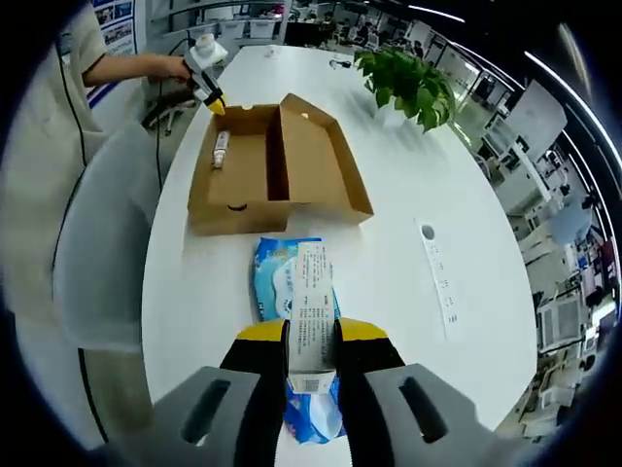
[request] Okay, how far behind the spot at pixel (x=290, y=282) does the spot at pixel (x=188, y=170) sit? Answer in a sentence.
[reply] The depth of the spot at pixel (x=188, y=170) minus the depth of the spot at pixel (x=290, y=282) comes out to 0.109 meters.
[request] farther from camera: the spot at pixel (x=466, y=128) or the spot at pixel (x=452, y=100)? Answer in a sentence.
[reply] Of the spot at pixel (x=466, y=128) and the spot at pixel (x=452, y=100), the more remote from the camera is the spot at pixel (x=466, y=128).
[request] What's the spatial distance between the spot at pixel (x=290, y=282) and the spot at pixel (x=196, y=180)? Answer in a sentence.
[reply] The actual distance between the spot at pixel (x=290, y=282) and the spot at pixel (x=196, y=180) is close to 0.225 meters.
